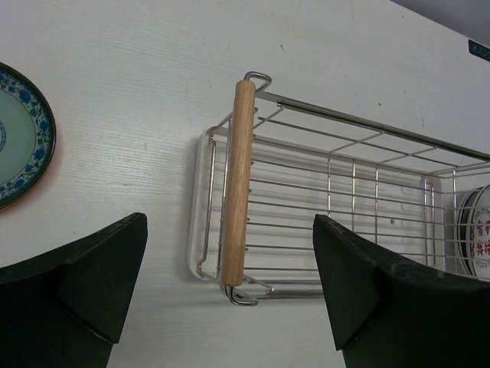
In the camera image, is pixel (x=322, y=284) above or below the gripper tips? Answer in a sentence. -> Pixel (x=322, y=284) appears below the gripper tips in the camera image.
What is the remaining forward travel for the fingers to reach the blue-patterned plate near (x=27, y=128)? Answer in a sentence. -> Measured along the approach axis, the fingertips are short of the blue-patterned plate near (x=27, y=128) by 0.150 m.
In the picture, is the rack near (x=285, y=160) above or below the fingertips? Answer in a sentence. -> In the picture, the rack near (x=285, y=160) is above the fingertips.
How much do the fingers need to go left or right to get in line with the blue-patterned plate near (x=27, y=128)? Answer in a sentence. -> I need to move sideways to line up with the blue-patterned plate near (x=27, y=128), and the move is 0.207 m to the left.
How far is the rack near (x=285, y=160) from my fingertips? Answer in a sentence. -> From the end effector fingertips to the rack near (x=285, y=160) it is 0.293 m.
